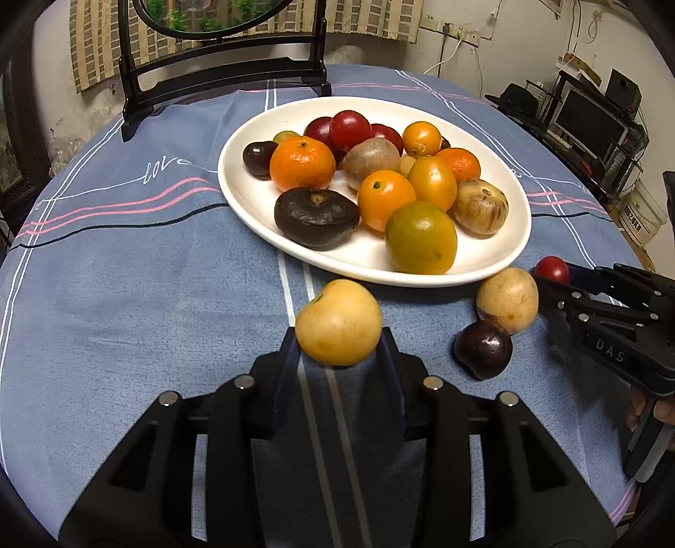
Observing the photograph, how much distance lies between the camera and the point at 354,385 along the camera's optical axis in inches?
4.49

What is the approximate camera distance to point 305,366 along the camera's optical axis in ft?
0.384

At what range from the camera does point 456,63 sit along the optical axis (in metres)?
0.850

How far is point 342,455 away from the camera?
0.306ft

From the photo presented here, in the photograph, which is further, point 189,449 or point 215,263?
point 215,263

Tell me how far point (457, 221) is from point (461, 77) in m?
1.261

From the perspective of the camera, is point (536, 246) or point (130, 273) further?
point (536, 246)

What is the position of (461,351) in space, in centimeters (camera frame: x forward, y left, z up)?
(11.6, -6.3, -4.3)

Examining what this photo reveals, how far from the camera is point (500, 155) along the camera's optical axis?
276 millimetres

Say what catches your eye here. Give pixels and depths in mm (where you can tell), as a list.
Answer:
- red fruit (551,269): 141 mm
- monitor (590,122)
- white plate (236,189)
- dark wooden mirror stand (219,80)
- round yellow fruit (338,322): 100 mm

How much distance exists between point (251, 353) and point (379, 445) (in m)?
0.076

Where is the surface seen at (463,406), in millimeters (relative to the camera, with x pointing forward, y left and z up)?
(62, -37, -41)

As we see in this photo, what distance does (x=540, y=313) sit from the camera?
14.2 centimetres

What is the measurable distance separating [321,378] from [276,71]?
0.464m

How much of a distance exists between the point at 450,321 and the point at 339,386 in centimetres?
7.3

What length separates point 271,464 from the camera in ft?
0.288

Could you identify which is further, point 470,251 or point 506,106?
point 506,106

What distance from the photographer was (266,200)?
175 millimetres
